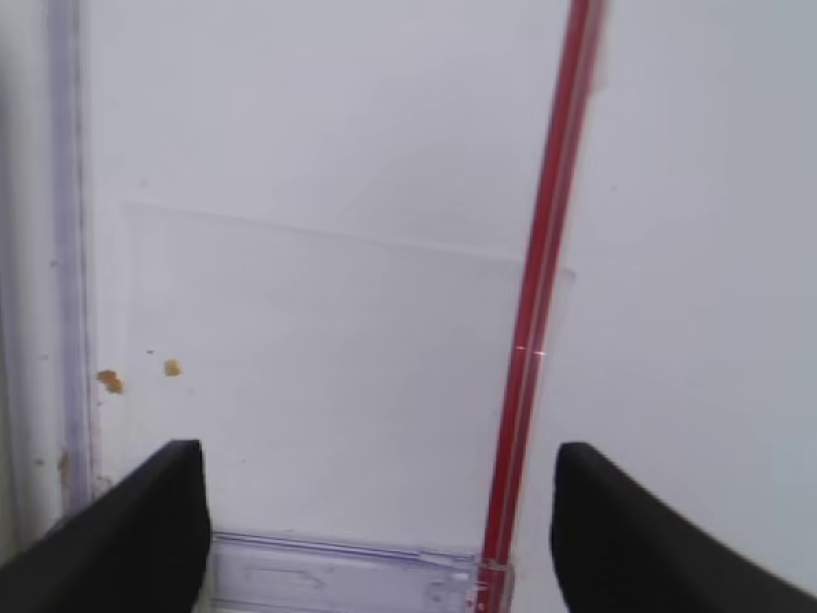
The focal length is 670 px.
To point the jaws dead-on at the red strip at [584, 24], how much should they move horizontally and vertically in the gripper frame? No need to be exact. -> right 6 centimeters / up 8 centimeters
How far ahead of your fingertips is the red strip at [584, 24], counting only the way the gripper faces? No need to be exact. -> 12 centimeters
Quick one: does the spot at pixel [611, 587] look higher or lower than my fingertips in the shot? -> lower
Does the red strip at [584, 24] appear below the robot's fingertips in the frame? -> no
